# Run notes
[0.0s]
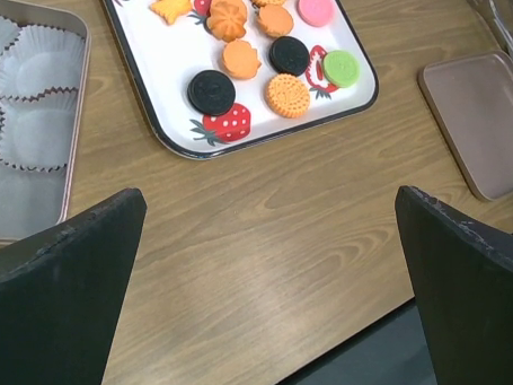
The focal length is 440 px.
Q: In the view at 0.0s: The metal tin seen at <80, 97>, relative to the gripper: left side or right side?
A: left
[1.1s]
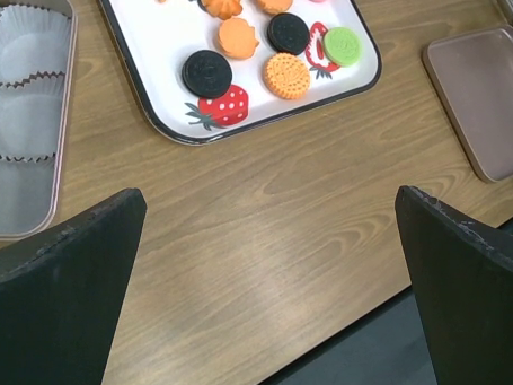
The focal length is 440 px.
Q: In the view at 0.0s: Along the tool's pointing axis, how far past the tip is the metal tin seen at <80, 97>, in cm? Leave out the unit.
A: 15.8
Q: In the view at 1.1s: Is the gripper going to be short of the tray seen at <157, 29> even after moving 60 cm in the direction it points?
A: No.
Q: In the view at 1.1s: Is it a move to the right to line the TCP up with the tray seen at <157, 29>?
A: No.
